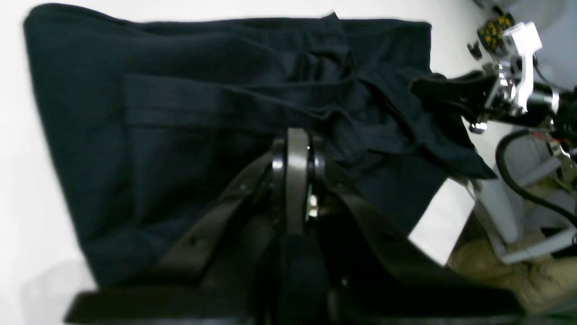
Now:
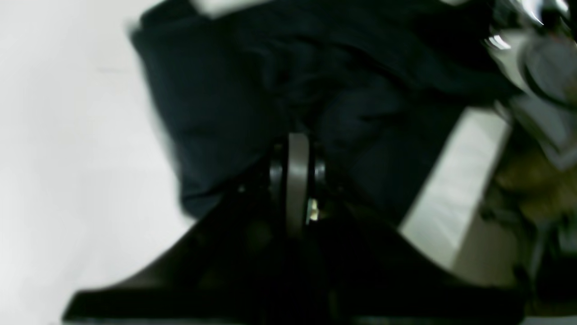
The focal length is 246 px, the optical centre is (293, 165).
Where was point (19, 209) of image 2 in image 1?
[33, 124]
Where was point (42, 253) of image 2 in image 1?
[37, 177]
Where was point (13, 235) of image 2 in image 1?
[15, 147]
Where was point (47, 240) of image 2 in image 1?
[48, 166]
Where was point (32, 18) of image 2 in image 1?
out of view
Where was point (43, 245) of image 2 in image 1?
[42, 169]
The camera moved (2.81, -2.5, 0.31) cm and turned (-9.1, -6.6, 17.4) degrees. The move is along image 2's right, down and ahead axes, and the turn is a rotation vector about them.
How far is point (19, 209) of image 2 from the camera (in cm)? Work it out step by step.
In image 1: (33, 124)
Lens distortion: too large to triangulate
Depth ≈ 12.3 cm
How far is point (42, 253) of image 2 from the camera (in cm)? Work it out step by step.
In image 1: (37, 177)
Lens distortion: too large to triangulate
Depth ≈ 12.2 cm
